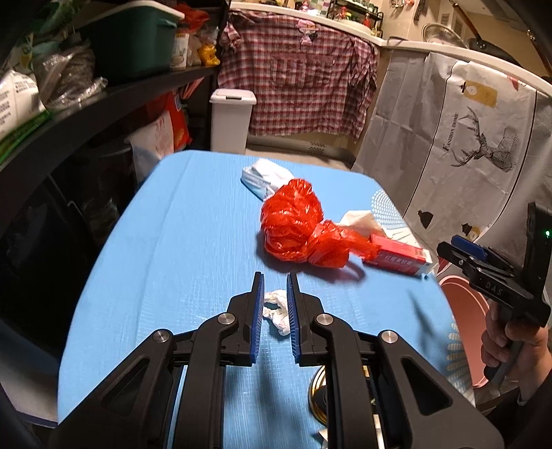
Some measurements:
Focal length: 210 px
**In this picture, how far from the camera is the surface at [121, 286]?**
6.6 inches

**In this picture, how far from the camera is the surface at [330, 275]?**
9.3 inches

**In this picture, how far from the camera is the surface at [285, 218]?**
8.3 inches

